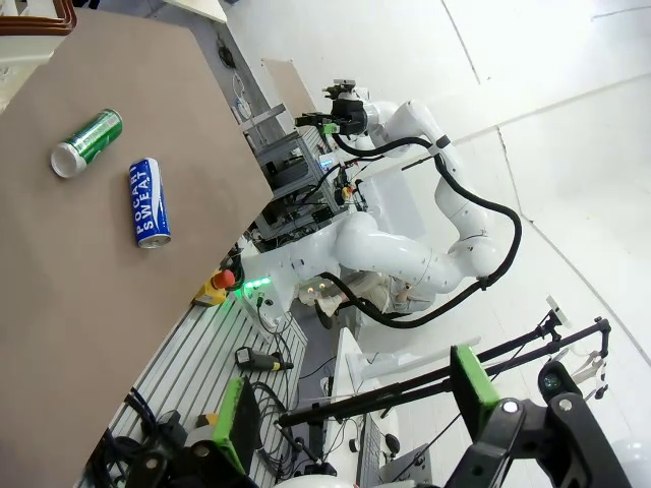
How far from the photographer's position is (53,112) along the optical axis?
0.389 meters

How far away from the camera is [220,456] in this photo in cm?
10.1

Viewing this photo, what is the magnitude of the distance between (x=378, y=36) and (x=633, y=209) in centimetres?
342.7

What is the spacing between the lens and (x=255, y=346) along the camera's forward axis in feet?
3.132

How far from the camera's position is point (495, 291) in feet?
10.935

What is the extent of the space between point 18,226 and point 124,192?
20.8 centimetres

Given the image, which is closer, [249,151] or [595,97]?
[249,151]

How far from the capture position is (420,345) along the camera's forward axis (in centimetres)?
330.1

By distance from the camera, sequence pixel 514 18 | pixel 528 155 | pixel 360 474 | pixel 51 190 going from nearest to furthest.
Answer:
pixel 51 190 → pixel 360 474 → pixel 514 18 → pixel 528 155

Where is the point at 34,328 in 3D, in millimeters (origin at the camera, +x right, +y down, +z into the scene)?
(-308, 82, 293)

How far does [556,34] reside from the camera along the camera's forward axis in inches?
121.24

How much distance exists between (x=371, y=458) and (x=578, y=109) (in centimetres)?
432.0

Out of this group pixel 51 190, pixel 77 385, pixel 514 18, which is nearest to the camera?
pixel 77 385

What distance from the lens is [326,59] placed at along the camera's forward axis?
394.6 centimetres

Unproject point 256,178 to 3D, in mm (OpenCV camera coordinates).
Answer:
(-202, -207, 1032)

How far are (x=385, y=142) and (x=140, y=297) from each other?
2.441 ft

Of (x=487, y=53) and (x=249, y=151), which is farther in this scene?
(x=487, y=53)

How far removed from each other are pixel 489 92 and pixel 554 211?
5.278 ft

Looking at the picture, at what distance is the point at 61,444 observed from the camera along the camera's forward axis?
0.875ft

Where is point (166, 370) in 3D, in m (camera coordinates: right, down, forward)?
(-0.307, 0.229, 0.631)

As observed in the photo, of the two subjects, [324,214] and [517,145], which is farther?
[517,145]

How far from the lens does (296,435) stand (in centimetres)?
90.8

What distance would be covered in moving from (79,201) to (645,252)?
12.544 feet
